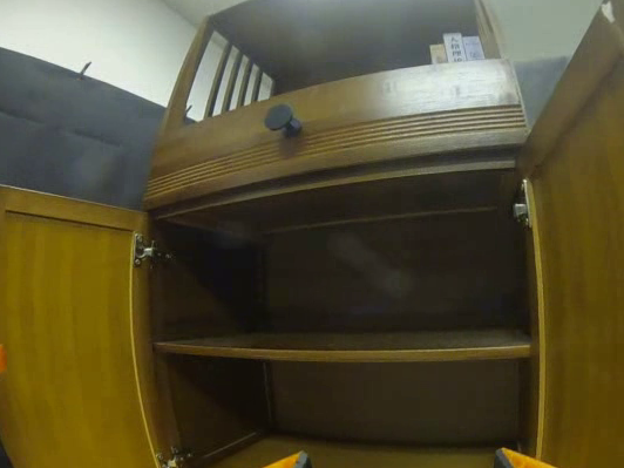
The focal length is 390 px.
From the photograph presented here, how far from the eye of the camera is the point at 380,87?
0.408 m

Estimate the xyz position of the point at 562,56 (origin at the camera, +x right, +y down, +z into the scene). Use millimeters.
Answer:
(704, -669, 854)

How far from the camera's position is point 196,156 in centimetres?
51.7

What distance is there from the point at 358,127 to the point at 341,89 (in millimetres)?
75

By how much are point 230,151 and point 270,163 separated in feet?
0.249

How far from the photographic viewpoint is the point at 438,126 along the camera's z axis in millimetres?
358

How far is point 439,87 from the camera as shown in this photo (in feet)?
1.220

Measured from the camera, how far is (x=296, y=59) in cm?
92.5

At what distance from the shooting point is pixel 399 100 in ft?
1.277

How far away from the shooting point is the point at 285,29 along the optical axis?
0.805 meters

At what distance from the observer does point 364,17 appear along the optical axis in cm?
73.1

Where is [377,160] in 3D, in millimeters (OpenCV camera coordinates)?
(64, -88, 382)

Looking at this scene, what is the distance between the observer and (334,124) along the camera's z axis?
0.420 metres

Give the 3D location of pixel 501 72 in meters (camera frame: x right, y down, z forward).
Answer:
(0.191, -0.212, 0.342)
